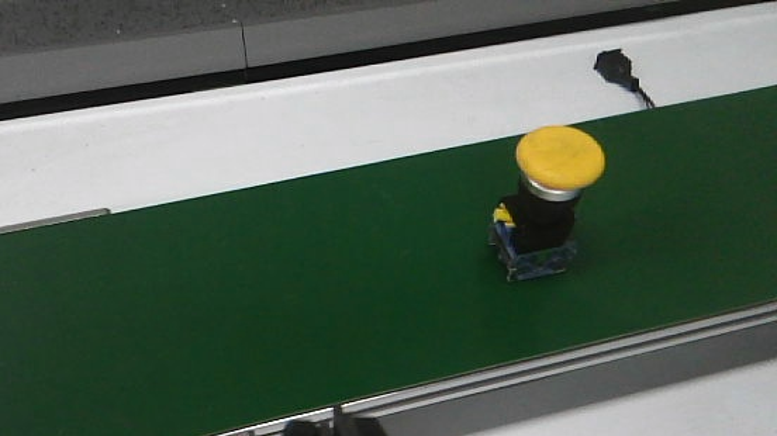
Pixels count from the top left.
required jaw opening for the yellow button there at x=562, y=158 = 3.7 centimeters
